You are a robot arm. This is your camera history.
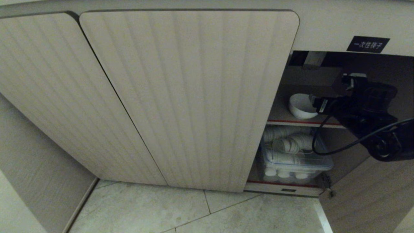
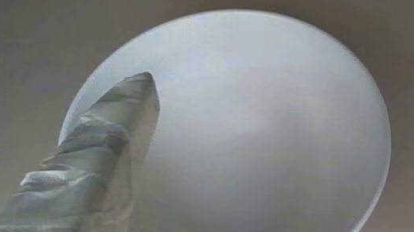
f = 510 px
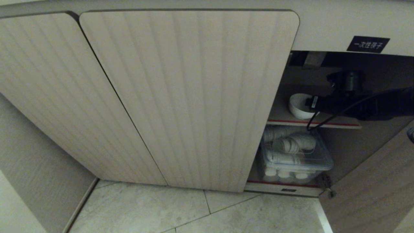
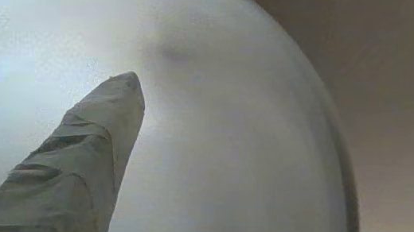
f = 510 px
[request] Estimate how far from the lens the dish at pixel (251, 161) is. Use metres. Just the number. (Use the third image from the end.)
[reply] 0.227
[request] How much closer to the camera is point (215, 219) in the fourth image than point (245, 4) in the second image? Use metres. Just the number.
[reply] 0.160
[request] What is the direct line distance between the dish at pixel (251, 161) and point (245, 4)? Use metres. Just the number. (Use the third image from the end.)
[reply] 0.119
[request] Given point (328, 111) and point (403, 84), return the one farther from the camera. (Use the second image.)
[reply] point (403, 84)
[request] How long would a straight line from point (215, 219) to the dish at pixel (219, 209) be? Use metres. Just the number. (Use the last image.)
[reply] 0.003
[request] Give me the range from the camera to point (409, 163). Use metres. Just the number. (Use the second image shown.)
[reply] 0.236
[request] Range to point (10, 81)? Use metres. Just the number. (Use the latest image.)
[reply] 0.149
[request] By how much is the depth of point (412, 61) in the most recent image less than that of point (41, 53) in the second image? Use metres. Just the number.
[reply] 0.151
